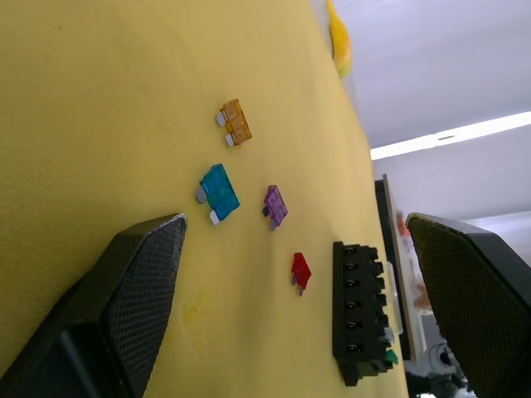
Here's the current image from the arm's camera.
The red fuse near (301, 270) is staying where it is; to get the blue fuse near (219, 191) there, must it go farther from the camera or closer to it?

farther

If someone slid the purple fuse near (275, 207) over to the orange-brown fuse near (236, 123), would it travel up or down in the frame?

up

To end up at the red fuse near (301, 270), should the blue fuse near (219, 191) be nudged left or right?

right

can you tell me if the red fuse near (301, 270) is down or up from the orange-brown fuse near (236, 123) in the picture?

down

To put the blue fuse near (219, 191) at the red fuse near (301, 270), which way in the frame must it move? Answer with up or down.

down

